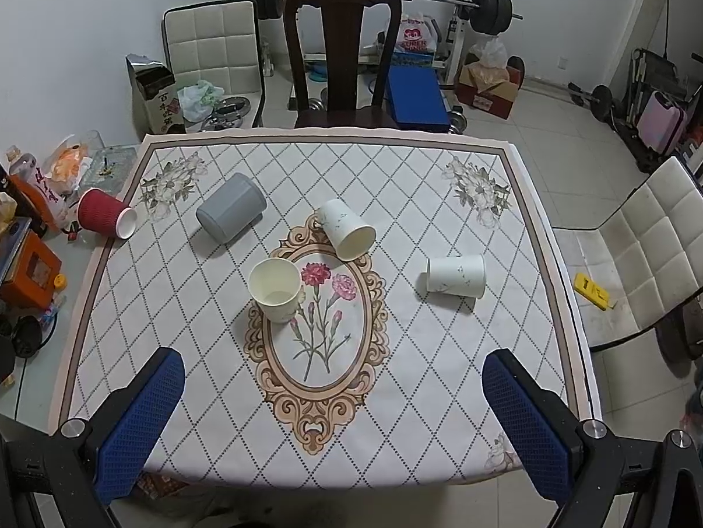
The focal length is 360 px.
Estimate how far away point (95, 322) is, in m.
0.520
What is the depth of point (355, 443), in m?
0.435
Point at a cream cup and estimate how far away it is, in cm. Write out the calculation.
Location: (275, 285)
Edge pixels: (257, 303), (299, 273)
Size in the image = sqrt((299 - 257)^2 + (303 - 273)^2) = 52 px
Actual size ≈ 7.6 cm
Distance from the camera = focal length * actual size / size in the image = 360 * 7.6 / 52 = 52.6 cm
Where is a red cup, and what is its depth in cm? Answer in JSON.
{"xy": [103, 213], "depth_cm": 57.1}
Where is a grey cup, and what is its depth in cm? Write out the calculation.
Location: (236, 203)
Edge pixels: (206, 230), (256, 185)
Size in the image = sqrt((256 - 206)^2 + (230 - 185)^2) = 67 px
Actual size ≈ 11.4 cm
Distance from the camera = focal length * actual size / size in the image = 360 * 11.4 / 67 = 61.3 cm
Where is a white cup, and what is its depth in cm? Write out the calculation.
Location: (350, 234)
Edge pixels: (333, 199), (362, 254)
Size in the image = sqrt((362 - 333)^2 + (254 - 199)^2) = 62 px
Actual size ≈ 10.2 cm
Distance from the camera = focal length * actual size / size in the image = 360 * 10.2 / 62 = 59.2 cm
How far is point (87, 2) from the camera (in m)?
0.679
